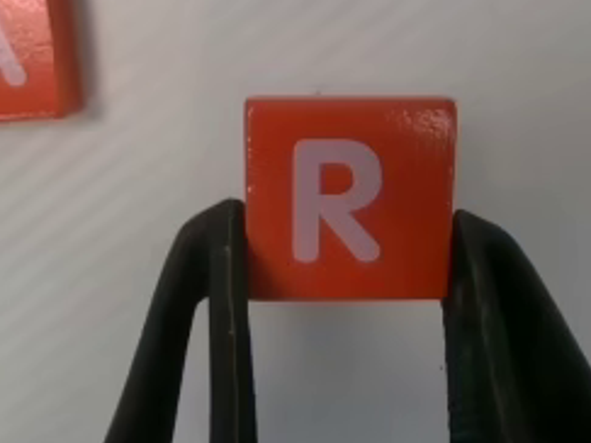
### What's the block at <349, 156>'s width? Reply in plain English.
I'd estimate 29 millimetres.

